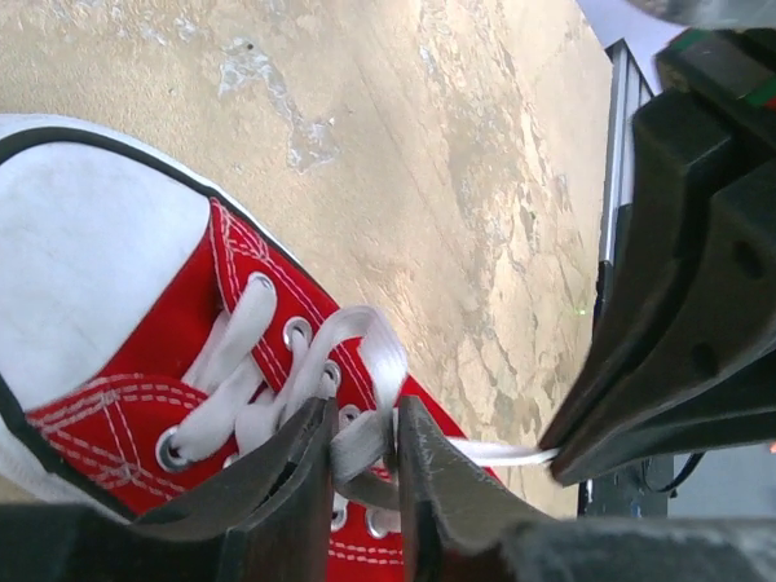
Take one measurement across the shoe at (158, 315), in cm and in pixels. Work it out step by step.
Actual size: about 8.3 cm
Opposite edges: (25, 486), (242, 208)
Apparent size = sqrt((242 - 25)^2 + (486 - 208)^2) = 353 px
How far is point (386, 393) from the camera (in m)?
0.135
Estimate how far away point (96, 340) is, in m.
0.112
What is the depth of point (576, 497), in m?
0.331
